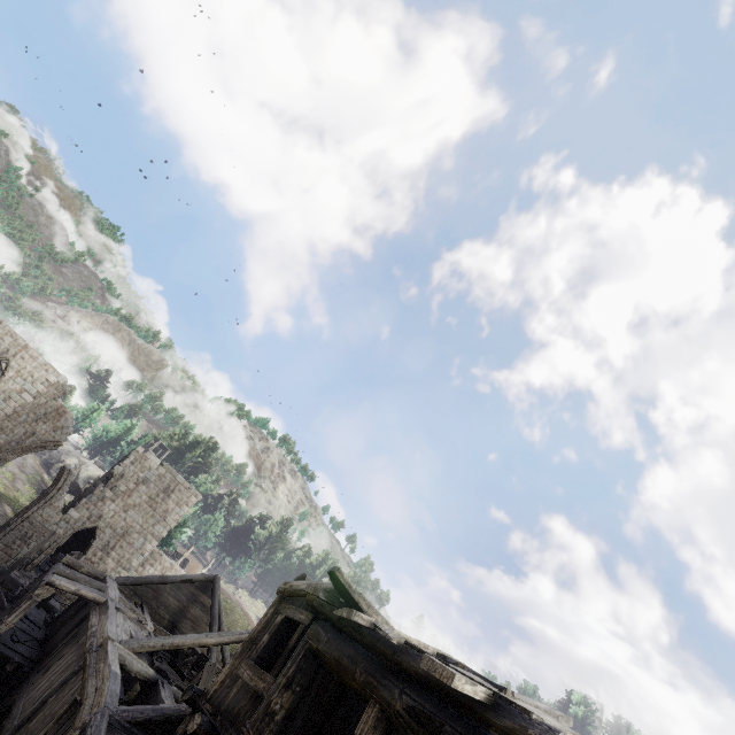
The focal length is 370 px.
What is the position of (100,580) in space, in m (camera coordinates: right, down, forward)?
(-14.26, 11.38, 19.62)

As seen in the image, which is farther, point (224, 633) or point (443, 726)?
point (224, 633)

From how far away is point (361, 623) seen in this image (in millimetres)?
5656

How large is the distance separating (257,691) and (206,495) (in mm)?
77530

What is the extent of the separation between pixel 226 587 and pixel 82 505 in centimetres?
4846

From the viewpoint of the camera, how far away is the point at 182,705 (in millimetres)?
9781

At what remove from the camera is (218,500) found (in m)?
74.1

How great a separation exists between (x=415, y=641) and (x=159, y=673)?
514 inches

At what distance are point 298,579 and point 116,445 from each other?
84822 mm

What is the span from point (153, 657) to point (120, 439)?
257 ft

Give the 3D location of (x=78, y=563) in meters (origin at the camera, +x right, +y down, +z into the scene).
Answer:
(-15.15, 10.27, 19.28)

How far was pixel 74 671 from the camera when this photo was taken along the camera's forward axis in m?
11.9

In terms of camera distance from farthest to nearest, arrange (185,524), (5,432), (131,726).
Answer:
(185,524)
(5,432)
(131,726)

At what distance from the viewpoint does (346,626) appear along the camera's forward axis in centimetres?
664

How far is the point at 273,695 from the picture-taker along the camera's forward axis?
6.51 meters

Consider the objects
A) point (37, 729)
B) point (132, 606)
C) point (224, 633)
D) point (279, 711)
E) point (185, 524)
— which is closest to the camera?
point (279, 711)

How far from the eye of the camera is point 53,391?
2536cm

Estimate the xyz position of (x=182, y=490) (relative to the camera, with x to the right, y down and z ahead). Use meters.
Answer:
(-14.79, 9.85, 29.31)

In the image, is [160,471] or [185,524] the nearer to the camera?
[160,471]

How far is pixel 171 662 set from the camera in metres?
14.3

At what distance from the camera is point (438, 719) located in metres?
4.66

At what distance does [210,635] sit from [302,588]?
890cm

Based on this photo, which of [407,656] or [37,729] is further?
[37,729]
